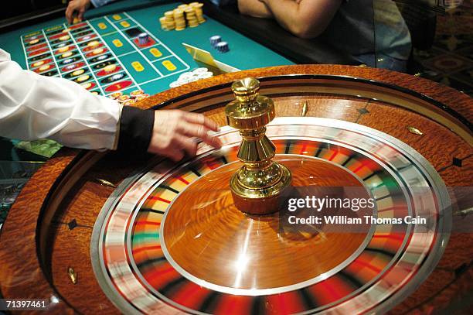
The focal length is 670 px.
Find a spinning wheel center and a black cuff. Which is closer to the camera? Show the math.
Spinning wheel center: at (254, 237), depth ≈ 106.8 cm
Black cuff: at (135, 130), depth ≈ 129.1 cm
Compare the depths: 106.8 < 129.1
Answer: spinning wheel center
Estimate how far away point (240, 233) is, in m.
1.082
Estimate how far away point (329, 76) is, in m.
1.334
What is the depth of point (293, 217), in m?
1.088
